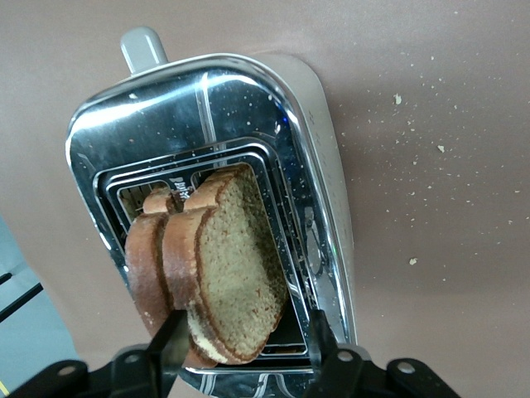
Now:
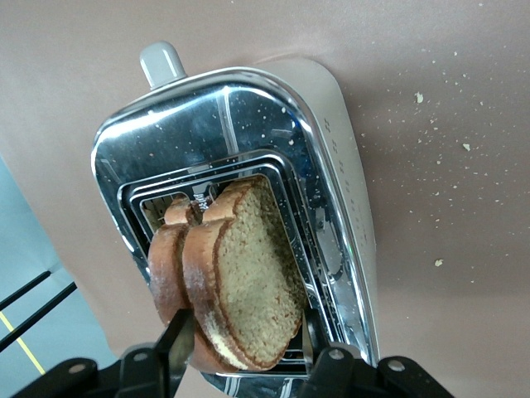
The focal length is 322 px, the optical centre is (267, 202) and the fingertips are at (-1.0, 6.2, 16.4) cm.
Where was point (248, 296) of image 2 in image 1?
[228, 287]
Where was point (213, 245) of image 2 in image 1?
[195, 233]
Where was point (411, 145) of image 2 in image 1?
[390, 145]
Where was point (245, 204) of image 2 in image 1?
[228, 193]
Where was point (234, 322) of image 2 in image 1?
[214, 313]
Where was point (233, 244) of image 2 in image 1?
[215, 232]
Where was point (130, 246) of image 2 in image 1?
[104, 238]
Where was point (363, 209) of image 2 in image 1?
[343, 205]
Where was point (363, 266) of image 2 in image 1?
[344, 260]
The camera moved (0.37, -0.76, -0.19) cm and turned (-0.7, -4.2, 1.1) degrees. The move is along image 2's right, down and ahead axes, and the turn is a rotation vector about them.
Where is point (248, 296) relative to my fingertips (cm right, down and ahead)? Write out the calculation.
In image 1: (228, 287)
Lens distortion: small
Corrected for the turn = (228, 287) rotated by (0.7, 4.2, -1.1) degrees = (253, 283)
Disparity in y = 283 - 296 = -13 px
Pixels from centre = 283 - 202 = 81 px
Depth = (focal length × move down - pixels from centre × move ahead) / disparity = (322 × (-0.76) - 81 × (-0.19)) / (-13) = (-244.72 - (-15.39)) / (-13) = -229.33 / (-13) = 17.6 cm
Right of the camera = (x - centre x) × depth / focal length = (248 - 267) × 17.6 / 322 = -1.0 cm
Down from the camera = (y - centre y) × depth / focal length = (296 - 202) × 17.6 / 322 = 5.1 cm
Offset = (right, down, depth) - fingertips = (-1.0, 5.1, 17.6) - (-1.0, 6.2, 16.4) = (0.0, -1.1, 1.2) cm
Would closing now pinch that exact spot? maybe
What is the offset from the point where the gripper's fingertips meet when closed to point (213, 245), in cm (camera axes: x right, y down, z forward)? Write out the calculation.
In image 1: (195, 233)
Lens distortion: small
Corrected for the turn = (195, 233) rotated by (0.7, 4.2, -1.1) degrees = (220, 230)
Disparity in y = 230 - 245 = -15 px
Pixels from centre = 230 - 202 = 28 px
Depth = (focal length × move down - pixels from centre × move ahead) / disparity = (322 × (-0.76) - 28 × (-0.19)) / (-15) = (-244.72 - (-5.32)) / (-15) = -239.4 / (-15) = 16.0 cm
Right of the camera = (x - centre x) × depth / focal length = (213 - 267) × 16.0 / 322 = -2.7 cm
Down from the camera = (y - centre y) × depth / focal length = (245 - 202) × 16.0 / 322 = 2.1 cm
Offset = (right, down, depth) - fingertips = (-2.7, 2.1, 16.0) - (-1.0, 6.2, 16.4) = (-1.7, -4.1, -0.4) cm
Would closing now pinch that exact spot? no
